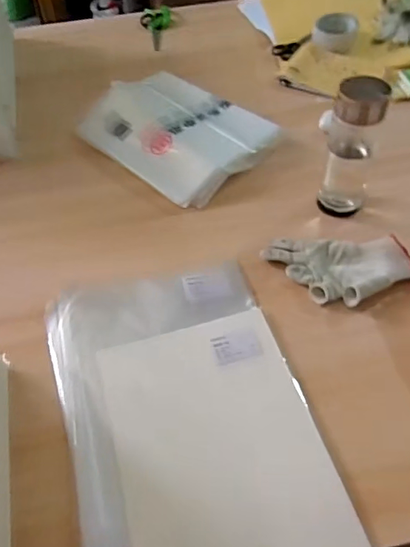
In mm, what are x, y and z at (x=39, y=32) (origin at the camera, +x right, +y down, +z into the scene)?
(-370, -537, 1070)

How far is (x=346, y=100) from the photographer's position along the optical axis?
59.6 centimetres

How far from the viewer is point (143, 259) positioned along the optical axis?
0.670m

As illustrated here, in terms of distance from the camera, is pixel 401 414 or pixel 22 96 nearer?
pixel 401 414

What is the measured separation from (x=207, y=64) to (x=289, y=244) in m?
0.514

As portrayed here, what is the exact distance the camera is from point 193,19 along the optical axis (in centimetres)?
113.5

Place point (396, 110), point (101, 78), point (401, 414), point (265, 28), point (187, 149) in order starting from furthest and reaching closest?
point (265, 28) > point (101, 78) > point (396, 110) > point (187, 149) > point (401, 414)

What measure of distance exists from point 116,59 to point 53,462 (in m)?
0.835

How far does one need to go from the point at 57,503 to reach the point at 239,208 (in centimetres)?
45.6

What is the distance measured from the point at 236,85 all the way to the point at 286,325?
0.540 meters

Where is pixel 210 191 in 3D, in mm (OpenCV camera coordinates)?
(9, -124, 736)

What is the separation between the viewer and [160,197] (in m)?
0.748

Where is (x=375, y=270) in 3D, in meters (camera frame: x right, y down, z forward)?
(0.217, -0.003, 0.622)

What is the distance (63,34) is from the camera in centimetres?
106.7

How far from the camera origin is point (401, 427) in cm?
52.0

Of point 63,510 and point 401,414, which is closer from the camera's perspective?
point 63,510

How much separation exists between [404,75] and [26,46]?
2.517 feet

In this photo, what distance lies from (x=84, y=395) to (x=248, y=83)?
673 millimetres

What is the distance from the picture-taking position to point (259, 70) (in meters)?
0.959

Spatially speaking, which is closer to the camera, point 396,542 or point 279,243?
point 396,542

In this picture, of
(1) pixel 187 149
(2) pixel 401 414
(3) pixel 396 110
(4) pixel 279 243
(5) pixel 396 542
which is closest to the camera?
(5) pixel 396 542

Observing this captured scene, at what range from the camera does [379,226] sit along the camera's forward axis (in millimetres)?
707

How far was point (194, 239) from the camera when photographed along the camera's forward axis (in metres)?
0.689
